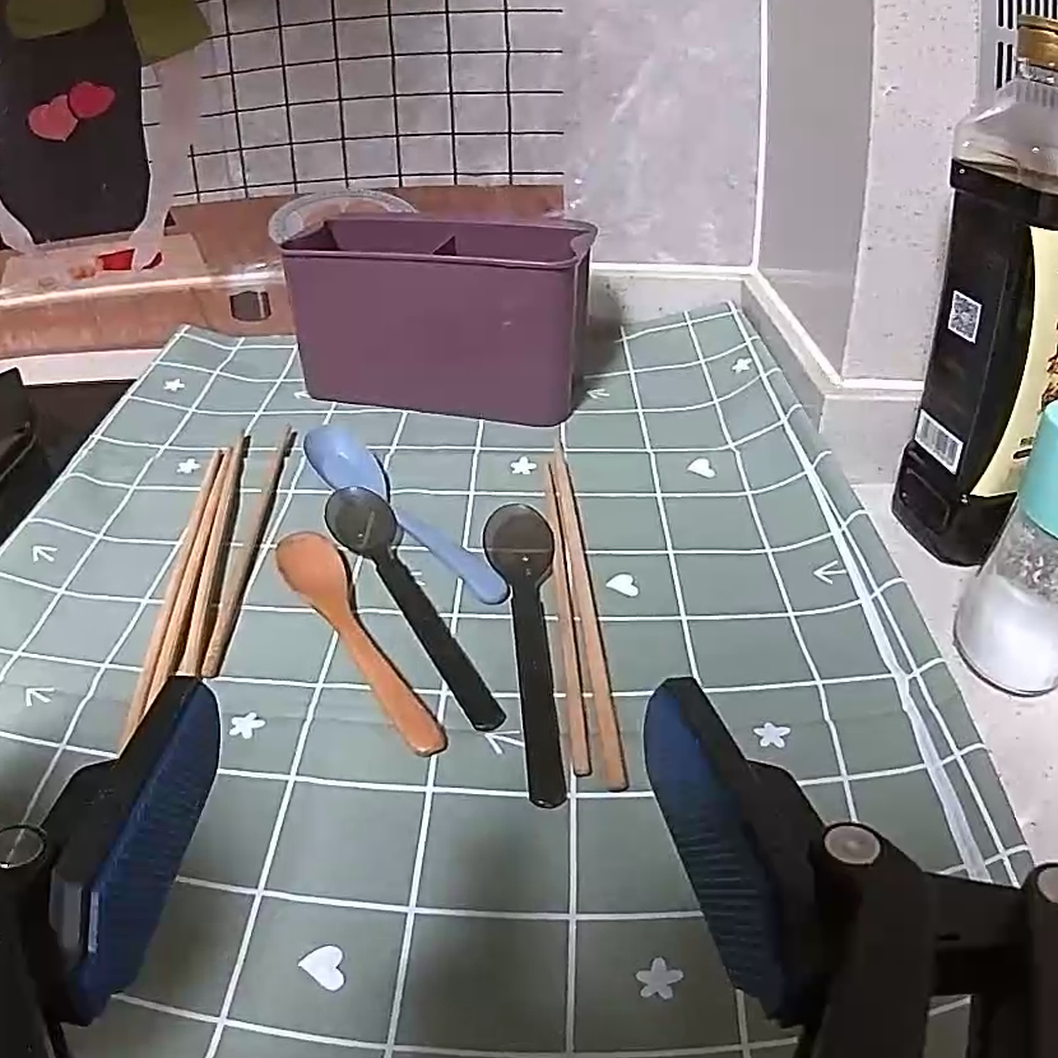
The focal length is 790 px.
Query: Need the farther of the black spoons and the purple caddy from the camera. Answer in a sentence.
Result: The purple caddy is the more distant one.
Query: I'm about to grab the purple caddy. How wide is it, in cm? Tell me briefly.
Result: About 18.5 cm.
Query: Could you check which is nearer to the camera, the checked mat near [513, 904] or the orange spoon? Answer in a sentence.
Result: The checked mat is closer.
